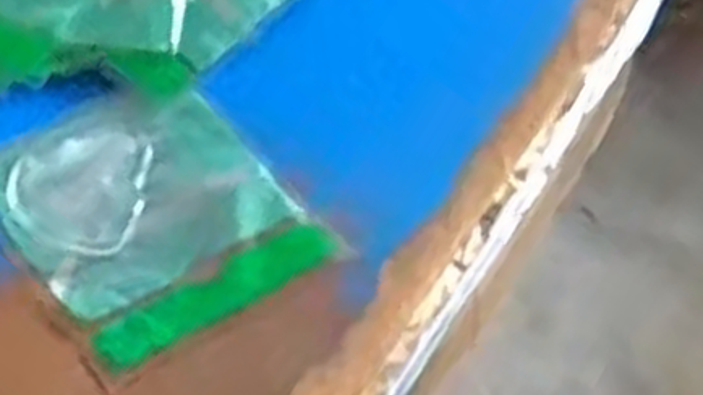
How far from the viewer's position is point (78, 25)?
58.3 centimetres

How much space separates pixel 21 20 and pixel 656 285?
97.6 centimetres

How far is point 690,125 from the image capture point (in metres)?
1.47

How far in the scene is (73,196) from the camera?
53.8cm

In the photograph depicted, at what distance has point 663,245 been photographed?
1440 millimetres

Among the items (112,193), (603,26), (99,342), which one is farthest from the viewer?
(603,26)

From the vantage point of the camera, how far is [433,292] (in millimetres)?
525

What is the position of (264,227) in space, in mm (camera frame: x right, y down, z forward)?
(-35, 12, 519)

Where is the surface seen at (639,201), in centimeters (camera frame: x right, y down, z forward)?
(34.0, 0.5, 145.3)

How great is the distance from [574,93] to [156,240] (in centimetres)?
21.7

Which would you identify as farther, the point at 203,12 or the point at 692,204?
the point at 692,204

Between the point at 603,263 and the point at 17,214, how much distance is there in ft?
3.21

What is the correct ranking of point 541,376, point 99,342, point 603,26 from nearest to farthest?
point 99,342, point 603,26, point 541,376

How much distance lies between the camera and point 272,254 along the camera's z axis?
1.692ft

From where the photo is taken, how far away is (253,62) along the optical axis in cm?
58.3

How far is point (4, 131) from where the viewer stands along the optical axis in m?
0.56

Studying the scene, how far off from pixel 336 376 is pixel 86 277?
113 millimetres

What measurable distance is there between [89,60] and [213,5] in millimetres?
61

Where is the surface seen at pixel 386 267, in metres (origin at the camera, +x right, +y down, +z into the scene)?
(0.014, 0.029, 0.513)

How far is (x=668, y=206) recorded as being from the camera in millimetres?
1453

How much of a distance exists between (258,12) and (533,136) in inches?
5.60

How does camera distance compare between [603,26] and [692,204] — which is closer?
[603,26]

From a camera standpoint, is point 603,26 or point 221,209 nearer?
point 221,209
